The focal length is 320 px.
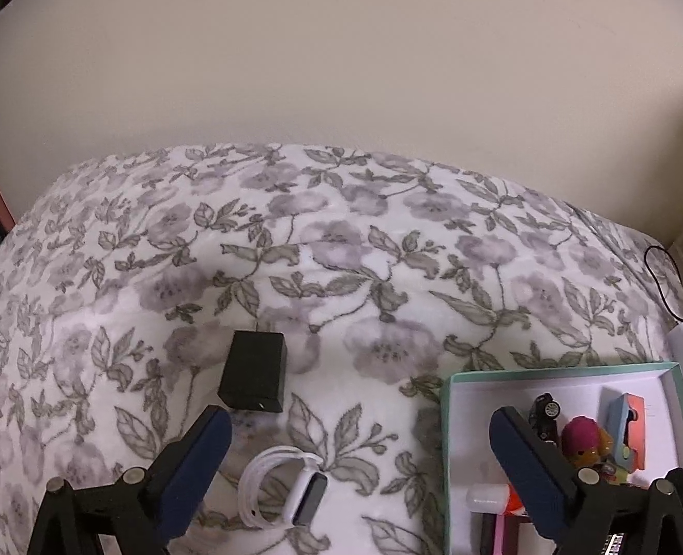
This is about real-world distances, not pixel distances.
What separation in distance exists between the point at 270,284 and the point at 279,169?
0.196m

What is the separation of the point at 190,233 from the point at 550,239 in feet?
1.377

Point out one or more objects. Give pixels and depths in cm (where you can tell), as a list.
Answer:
- white smartwatch (288,487)
- teal-rimmed white tray (557,373): 19.4 cm
- black box (254,371): 19.8 cm

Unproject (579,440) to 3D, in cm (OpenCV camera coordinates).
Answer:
(16.3, 10.6, 15.0)

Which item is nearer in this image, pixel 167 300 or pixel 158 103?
pixel 167 300

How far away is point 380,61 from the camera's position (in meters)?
0.352

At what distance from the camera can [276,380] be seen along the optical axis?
195 mm

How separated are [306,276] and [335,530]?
0.203 m

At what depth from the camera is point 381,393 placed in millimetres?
214

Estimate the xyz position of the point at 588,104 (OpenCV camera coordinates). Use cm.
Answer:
(33.7, -26.4, 29.8)

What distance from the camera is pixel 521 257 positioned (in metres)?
0.301

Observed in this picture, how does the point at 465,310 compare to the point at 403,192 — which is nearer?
the point at 465,310

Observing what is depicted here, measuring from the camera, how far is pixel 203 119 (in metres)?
0.453

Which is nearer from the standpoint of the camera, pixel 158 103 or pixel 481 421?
pixel 481 421

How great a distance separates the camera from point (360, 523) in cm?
15.6

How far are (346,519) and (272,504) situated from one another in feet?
0.162

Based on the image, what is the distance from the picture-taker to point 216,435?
0.306 feet

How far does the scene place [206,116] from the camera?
17.63 inches
